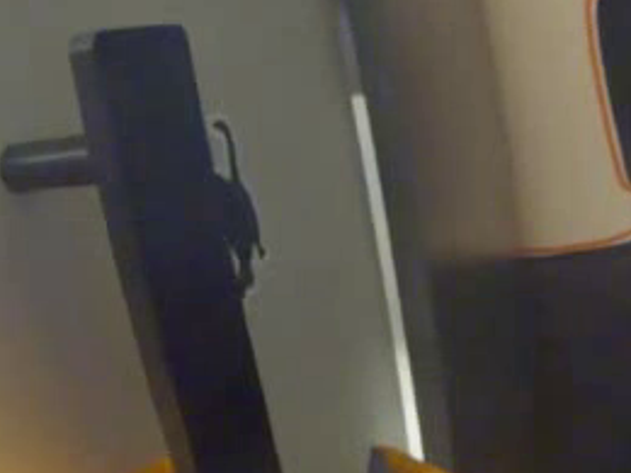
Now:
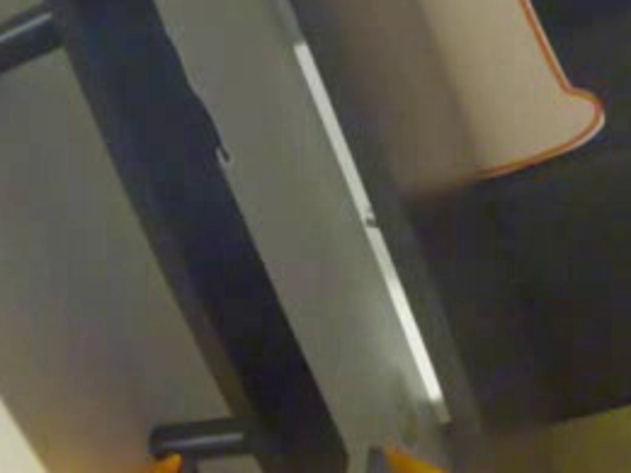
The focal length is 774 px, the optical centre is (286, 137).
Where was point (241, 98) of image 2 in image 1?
[283, 196]
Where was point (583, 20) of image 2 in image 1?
out of view
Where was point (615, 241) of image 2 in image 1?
out of view
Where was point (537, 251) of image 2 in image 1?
[556, 336]
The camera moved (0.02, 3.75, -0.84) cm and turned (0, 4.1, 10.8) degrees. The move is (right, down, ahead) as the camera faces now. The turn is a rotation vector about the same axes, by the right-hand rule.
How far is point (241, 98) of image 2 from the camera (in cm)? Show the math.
In image 1: (283, 196)
Lens distortion: too large to triangulate
Depth ≈ 25.4 cm
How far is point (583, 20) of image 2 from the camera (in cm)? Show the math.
In image 1: out of view, so can't triangulate
Depth ≈ 55.2 cm
